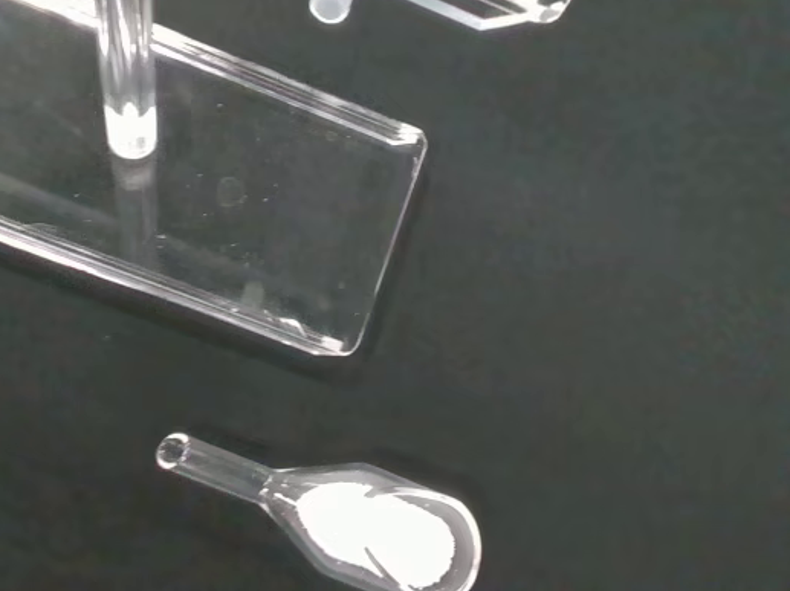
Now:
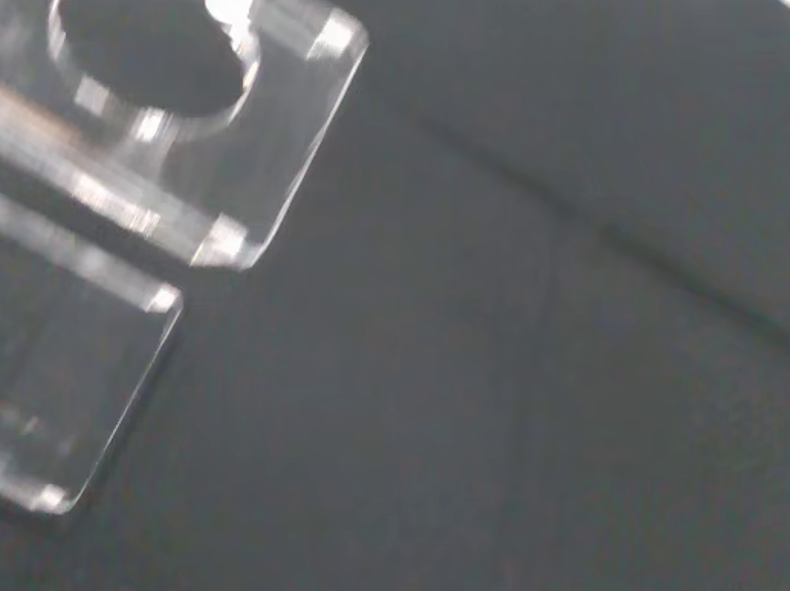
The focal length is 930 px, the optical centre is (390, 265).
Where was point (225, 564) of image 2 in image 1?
[513, 402]
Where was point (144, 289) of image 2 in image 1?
[385, 129]
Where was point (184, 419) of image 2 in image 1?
[447, 258]
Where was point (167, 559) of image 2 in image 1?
[453, 401]
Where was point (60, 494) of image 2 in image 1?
[340, 337]
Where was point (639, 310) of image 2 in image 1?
out of view
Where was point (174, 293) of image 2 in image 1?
[416, 132]
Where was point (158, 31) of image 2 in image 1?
out of view
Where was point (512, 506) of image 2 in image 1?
out of view
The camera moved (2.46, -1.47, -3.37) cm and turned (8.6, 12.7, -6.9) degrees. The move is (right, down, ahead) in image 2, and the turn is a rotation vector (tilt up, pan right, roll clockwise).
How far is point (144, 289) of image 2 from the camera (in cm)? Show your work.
Same point in image 1: (385, 129)
Lens distortion: small
Corrected for the turn = (385, 129) rotated by (-8.6, -12.7, 6.9) degrees = (185, 256)
Parallax in x = 185 - 144 = 41 px
Pixels from centre = 185 - 390 = -205 px
Depth = (focal length * move right - pixels from centre * move ahead) / parallax = (930 * 2.46 - (-205) * (-3.37)) / 41 = (2287.8 - 690.85) / 41 = 1596.95 / 41 = 39.0 cm
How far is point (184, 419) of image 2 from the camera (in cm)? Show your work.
Same point in image 1: (447, 258)
Lens distortion: small
Corrected for the turn = (447, 258) rotated by (-8.6, -12.7, 6.9) degrees = (231, 394)
Parallax in x = 231 - 184 = 47 px
Pixels from centre = 231 - 390 = -159 px
Depth = (focal length * move right - pixels from centre * move ahead) / parallax = (930 * 2.46 - (-159) * (-3.37)) / 47 = (2287.8 - 535.83) / 47 = 1751.97 / 47 = 37.3 cm
